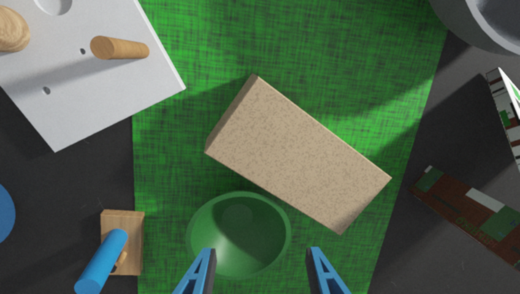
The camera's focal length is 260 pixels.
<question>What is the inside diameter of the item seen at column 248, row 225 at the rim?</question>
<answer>83 millimetres</answer>
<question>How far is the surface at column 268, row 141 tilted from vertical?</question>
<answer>90 deg</answer>
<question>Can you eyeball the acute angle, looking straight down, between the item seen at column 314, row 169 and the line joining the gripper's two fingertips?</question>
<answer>37 deg</answer>
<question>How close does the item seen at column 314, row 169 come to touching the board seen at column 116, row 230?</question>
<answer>93 millimetres</answer>
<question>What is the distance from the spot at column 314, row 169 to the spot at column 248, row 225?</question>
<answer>97 millimetres</answer>
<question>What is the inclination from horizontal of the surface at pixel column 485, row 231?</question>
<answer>90 deg</answer>
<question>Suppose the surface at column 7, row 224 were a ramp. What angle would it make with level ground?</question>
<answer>90 deg</answer>
